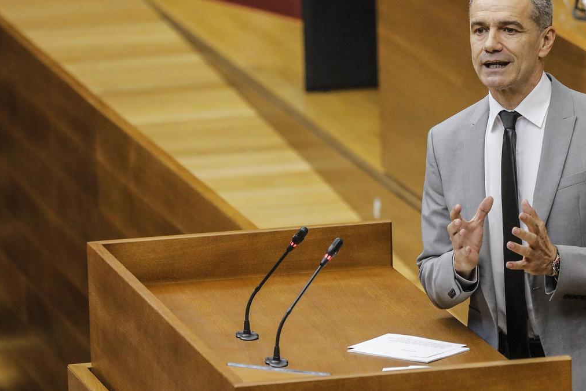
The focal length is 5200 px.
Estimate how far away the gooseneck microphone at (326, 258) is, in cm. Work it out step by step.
Opposite edges: (334, 239), (275, 368)
Real size parallel to the image plane: about 28.9 cm
Size in pixels = sqrt((334 - 275)^2 + (368 - 239)^2) = 142 px
Distance = focal length * real size / size in pixels = 5200 * 28.9 / 142 = 1058.3 cm
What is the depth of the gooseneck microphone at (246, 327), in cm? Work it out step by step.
Opposite edges: (300, 227), (246, 341)
Real size parallel to the image plane: about 26.0 cm
Size in pixels = sqrt((300 - 246)^2 + (341 - 227)^2) = 126 px
Distance = focal length * real size / size in pixels = 5200 * 26.0 / 126 = 1073.0 cm
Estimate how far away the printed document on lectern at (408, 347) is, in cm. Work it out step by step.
Opposite edges: (347, 347), (468, 350)
Real size parallel to the image plane: about 24.8 cm
Size in pixels = sqrt((468 - 347)^2 + (350 - 347)^2) = 121 px
Distance = focal length * real size / size in pixels = 5200 * 24.8 / 121 = 1065.8 cm
